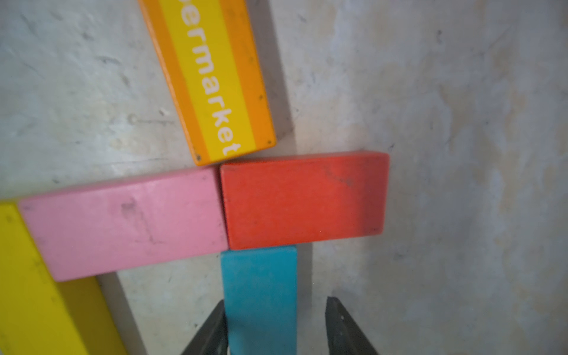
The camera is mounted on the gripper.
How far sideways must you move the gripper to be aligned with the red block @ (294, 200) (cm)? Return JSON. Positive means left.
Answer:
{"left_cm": -0.4}
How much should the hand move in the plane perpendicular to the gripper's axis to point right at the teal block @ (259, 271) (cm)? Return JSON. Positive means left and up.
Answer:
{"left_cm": 0.8, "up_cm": 2.8}
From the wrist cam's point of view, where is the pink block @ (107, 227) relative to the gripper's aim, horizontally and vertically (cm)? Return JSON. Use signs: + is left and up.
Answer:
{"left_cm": 5.7, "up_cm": 4.7}
